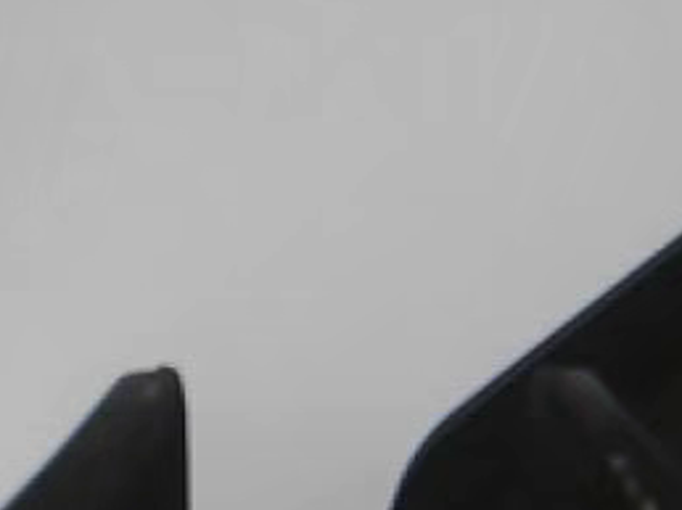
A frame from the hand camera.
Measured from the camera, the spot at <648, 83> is 15.2 in away.
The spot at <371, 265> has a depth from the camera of 14.3 in.
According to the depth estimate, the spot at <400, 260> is 14.3 in from the camera.
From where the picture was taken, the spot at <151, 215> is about 14.5 in away.
